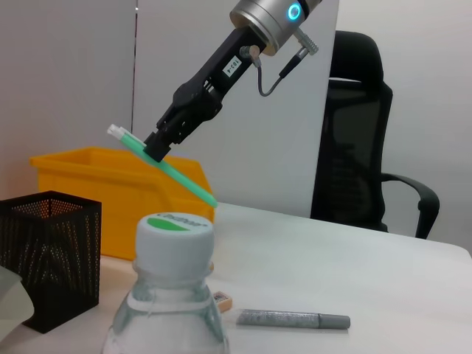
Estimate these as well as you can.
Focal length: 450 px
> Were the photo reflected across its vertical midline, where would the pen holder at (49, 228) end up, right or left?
Right
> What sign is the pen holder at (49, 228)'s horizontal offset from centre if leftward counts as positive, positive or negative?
Positive
